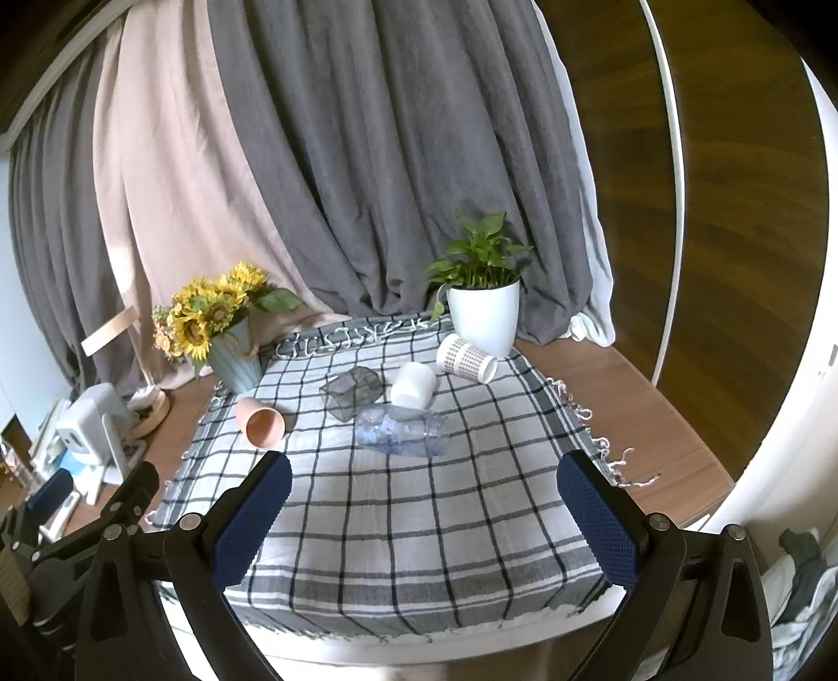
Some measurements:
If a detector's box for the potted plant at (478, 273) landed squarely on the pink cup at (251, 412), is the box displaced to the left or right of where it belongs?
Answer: left
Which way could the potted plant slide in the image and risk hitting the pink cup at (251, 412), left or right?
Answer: left
